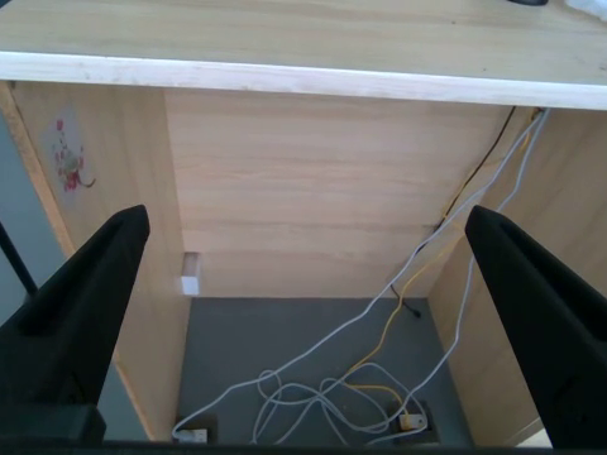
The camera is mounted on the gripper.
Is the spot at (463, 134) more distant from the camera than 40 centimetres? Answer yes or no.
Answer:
yes
